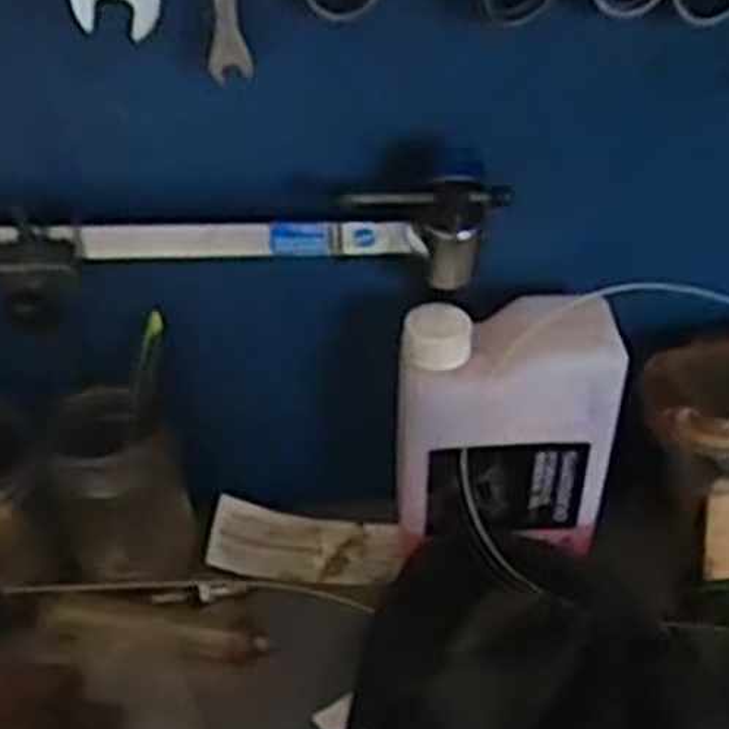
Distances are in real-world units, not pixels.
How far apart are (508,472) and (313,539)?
150mm

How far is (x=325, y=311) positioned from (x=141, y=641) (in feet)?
0.722

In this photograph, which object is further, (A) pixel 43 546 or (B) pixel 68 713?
(A) pixel 43 546

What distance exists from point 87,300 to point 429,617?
10.47 inches

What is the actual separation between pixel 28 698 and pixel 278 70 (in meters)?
0.358

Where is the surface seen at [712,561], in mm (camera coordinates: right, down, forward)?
(216, 122, 664)

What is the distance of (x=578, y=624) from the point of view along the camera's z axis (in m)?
0.558

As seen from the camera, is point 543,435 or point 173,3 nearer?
point 173,3

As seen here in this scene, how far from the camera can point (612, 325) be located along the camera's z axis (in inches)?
24.21

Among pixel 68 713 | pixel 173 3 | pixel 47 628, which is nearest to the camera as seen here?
pixel 173 3

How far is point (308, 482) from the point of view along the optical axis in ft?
2.370

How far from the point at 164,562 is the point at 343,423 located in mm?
140

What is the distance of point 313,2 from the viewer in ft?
1.788

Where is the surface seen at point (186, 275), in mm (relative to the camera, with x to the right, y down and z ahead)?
(-97, -48, 621)

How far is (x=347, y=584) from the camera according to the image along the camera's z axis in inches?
27.42

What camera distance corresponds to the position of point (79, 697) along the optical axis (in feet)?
2.012

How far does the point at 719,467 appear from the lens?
2.019 feet

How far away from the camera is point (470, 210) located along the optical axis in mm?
587

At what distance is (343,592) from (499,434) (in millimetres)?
159

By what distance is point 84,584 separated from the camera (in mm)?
683

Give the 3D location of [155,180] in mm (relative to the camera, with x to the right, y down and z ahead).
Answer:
(-107, -94, 587)

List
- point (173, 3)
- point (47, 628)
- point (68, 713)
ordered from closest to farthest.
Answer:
point (173, 3), point (68, 713), point (47, 628)

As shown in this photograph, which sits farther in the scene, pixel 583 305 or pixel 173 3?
pixel 583 305
